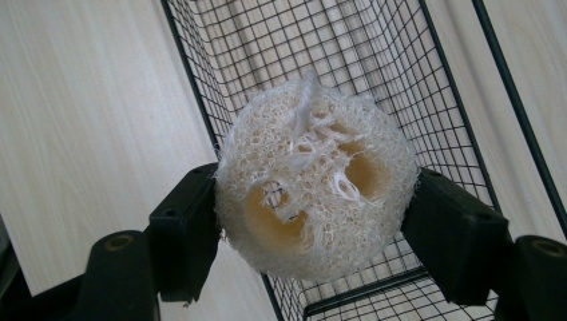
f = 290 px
Question: i wonder if the loofah is wider than 0.8 in
(yes/no)
Answer: yes

Question: Tell me: the basket or the loofah, which is nearer the camera?
Answer: the loofah

Question: How far are the basket at (250, 43) and the loofah at (317, 171) from each other?
Answer: 8.5 in

